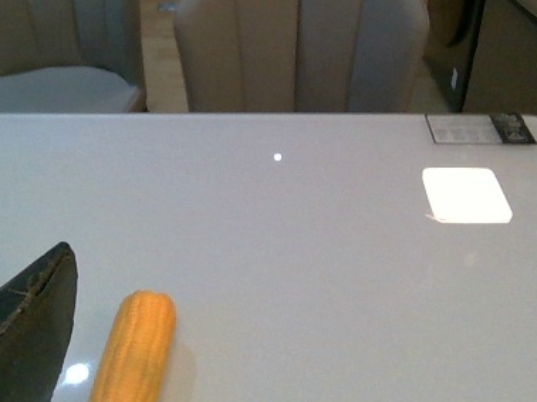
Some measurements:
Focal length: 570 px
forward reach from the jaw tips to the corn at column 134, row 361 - 20.2 cm.
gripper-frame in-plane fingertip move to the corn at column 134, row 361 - Left 10.3 cm, down 27.9 cm.
